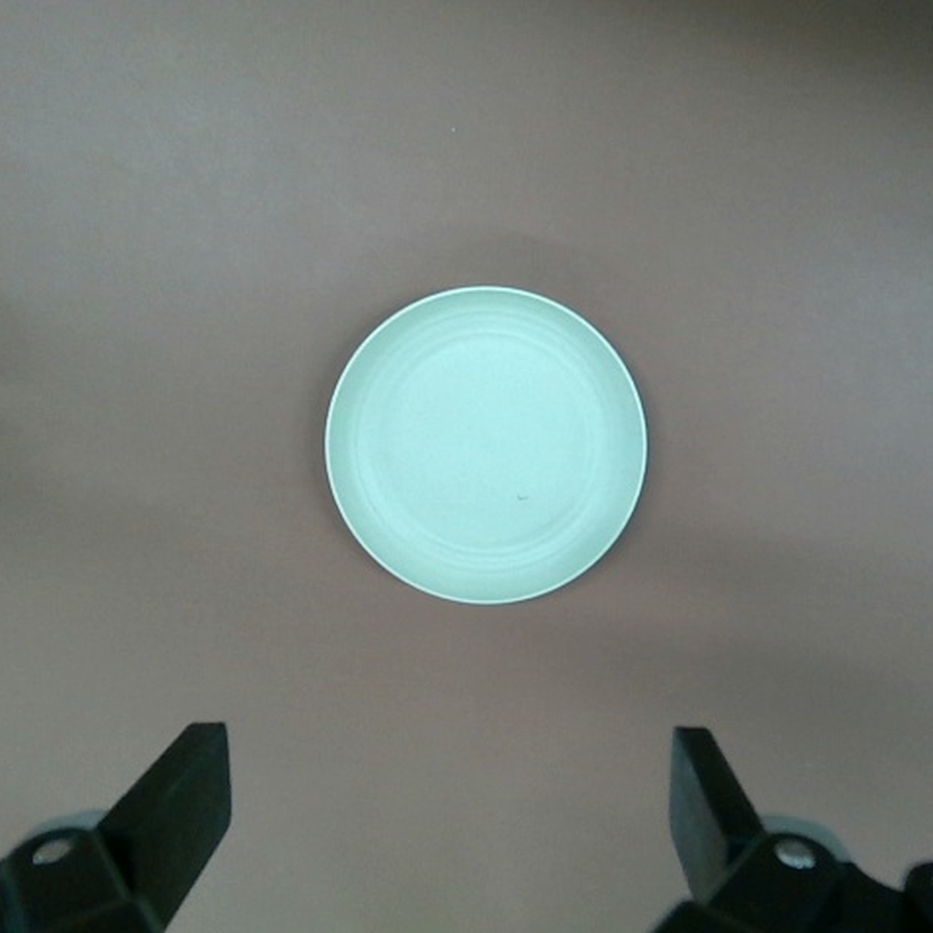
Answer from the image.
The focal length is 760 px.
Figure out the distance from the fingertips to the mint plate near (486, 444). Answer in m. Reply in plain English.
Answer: Around 0.388 metres to the mint plate near (486, 444).
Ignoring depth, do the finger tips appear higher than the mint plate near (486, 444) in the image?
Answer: No.
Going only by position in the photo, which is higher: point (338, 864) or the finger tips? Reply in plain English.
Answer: In the photo, the finger tips appear higher than point (338, 864).
